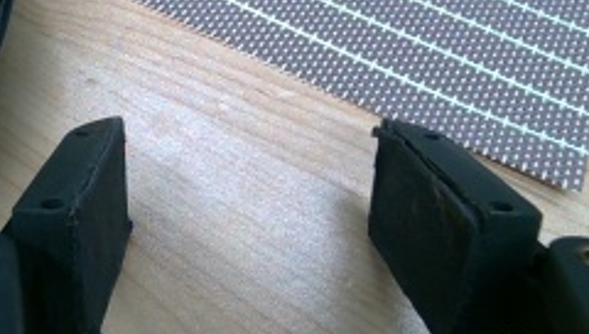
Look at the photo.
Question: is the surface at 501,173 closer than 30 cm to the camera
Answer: Yes

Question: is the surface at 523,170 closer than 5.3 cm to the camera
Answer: No

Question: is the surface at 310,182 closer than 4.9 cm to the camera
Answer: No

